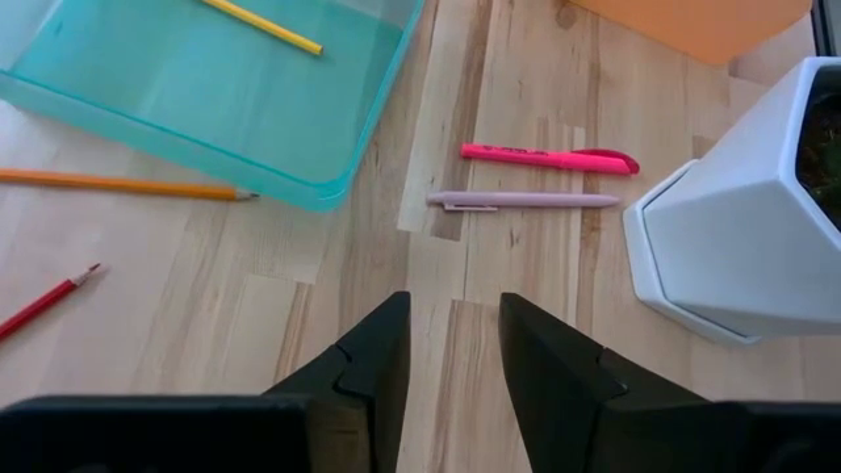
Compared with panning right, does panning the camera left carry more or less chance of the pink pen located at column 551, row 158 blocking the middle of the view?
=> Less.
If the photo were rotated 180 degrees, would the red pencil located at column 49, row 301 be to the left or right of the pink pen located at column 551, row 158?
=> Right.
A puck slides from the green tray located at column 225, row 105 horizontally toward the left border of the image. Will it go over the image's central vertical line?
=> No.
If paper is unrolled rightward across the image from beyond both, which of the pale pen located at column 522, row 201 or the red pencil located at column 49, row 301 vanishes under it first?
=> The red pencil.
